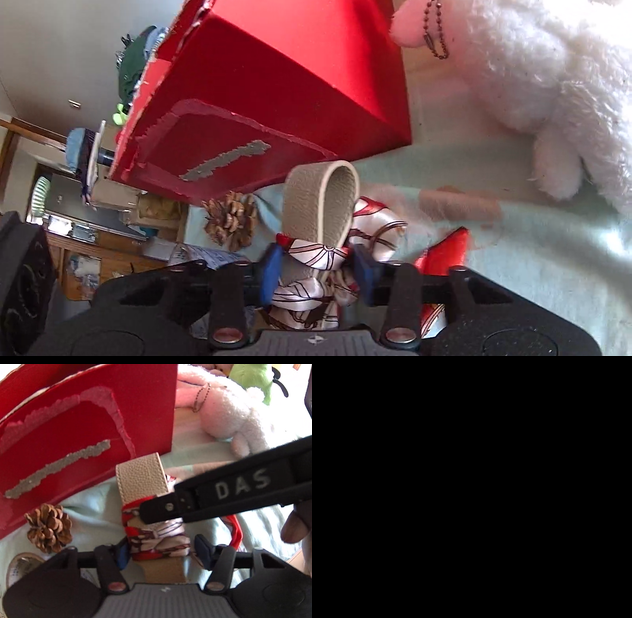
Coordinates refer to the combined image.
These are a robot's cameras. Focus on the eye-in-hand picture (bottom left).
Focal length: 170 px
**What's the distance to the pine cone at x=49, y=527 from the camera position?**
The depth is 5.7 inches.

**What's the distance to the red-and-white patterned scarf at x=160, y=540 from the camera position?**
The depth is 4.6 inches.

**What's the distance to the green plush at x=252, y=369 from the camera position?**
The depth is 6.5 inches.

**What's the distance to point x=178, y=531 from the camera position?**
The depth is 4.7 inches.

